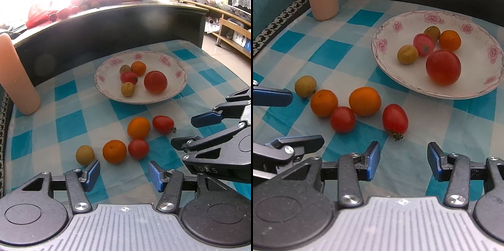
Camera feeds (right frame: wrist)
<question>Depth reading at the oblong red tomato at (395, 119)? Use a full sentence.</question>
<answer>The range from the camera to the oblong red tomato at (395, 119) is 17.5cm.</answer>
<question>What depth does the camera see the large tomato at (443, 67) at? Use a full sentence.</question>
<answer>The depth of the large tomato at (443, 67) is 19.4cm.</answer>
<question>Please report the distance between the lens and the oval orange fruit at (365, 100). Use a full sentence.</question>
<answer>The oval orange fruit at (365, 100) lies at roughly 18.2cm from the camera.</answer>
<question>What's the minimum gripper opening that fits around the large tomato at (443, 67)? Use a full sentence.</question>
<answer>Edge to edge, the large tomato at (443, 67) spans 4.0cm.</answer>
<question>How broad is the oblong red tomato at (395, 119)? Use a full sentence.</question>
<answer>The oblong red tomato at (395, 119) measures 3.2cm across.</answer>
